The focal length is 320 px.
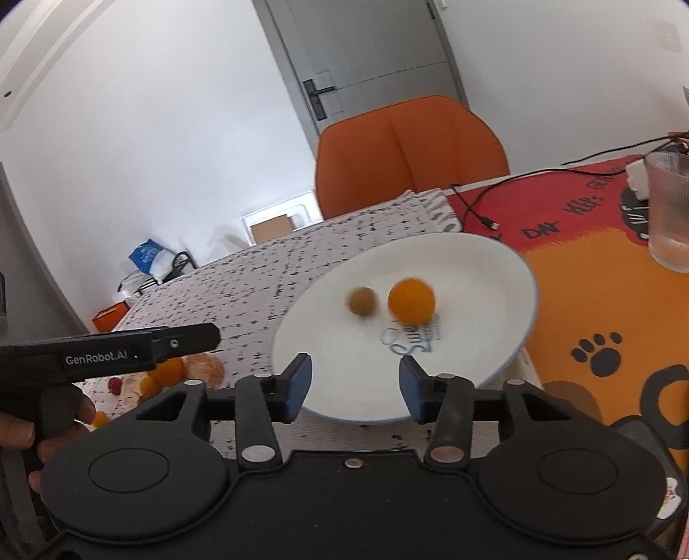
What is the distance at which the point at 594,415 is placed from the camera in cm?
14.6

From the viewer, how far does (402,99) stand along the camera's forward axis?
4.797 feet

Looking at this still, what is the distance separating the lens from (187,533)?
33mm

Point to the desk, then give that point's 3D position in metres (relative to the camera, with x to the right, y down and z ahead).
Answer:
(258, 284), at (-0.132, 0.000, 0.433)

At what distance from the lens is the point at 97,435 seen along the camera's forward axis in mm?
49

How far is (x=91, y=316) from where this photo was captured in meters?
2.203

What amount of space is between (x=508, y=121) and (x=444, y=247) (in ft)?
3.817

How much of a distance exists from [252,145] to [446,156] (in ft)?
4.081

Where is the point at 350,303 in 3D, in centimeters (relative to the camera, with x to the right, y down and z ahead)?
(-0.3, 1.6, 28.4)

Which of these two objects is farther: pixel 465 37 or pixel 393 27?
pixel 393 27

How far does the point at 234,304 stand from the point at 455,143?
64.0cm

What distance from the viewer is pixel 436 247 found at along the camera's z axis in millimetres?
294

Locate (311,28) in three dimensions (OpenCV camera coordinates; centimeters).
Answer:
(-21.6, -131.3, 125.1)

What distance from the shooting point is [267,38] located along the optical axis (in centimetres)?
126.7

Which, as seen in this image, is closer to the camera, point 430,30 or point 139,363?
point 139,363

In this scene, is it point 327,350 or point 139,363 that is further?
point 327,350

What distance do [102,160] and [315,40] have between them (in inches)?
61.97

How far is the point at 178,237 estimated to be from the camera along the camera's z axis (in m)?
1.870
